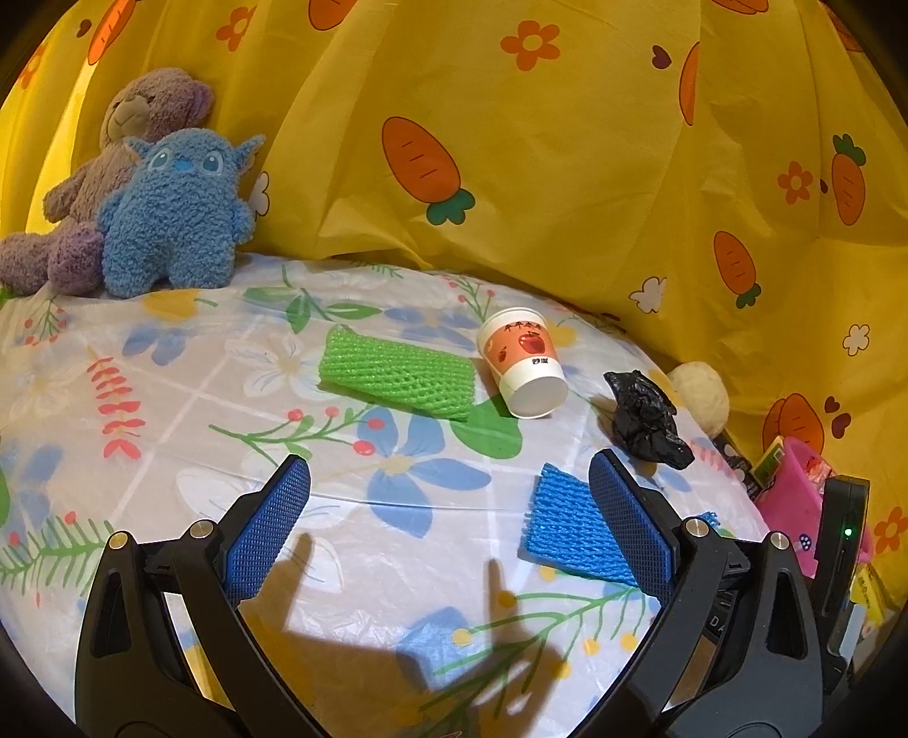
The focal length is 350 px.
Give the cream plush toy's coordinates in the camera frame, in inches, with axes x right, y down, z forward. -> 15.6, 1.5, 17.5
Determine the vector, in inches, from the camera's origin to the cup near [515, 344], with components along x right, y down, z forward. -> 2.2, -0.6, 11.3
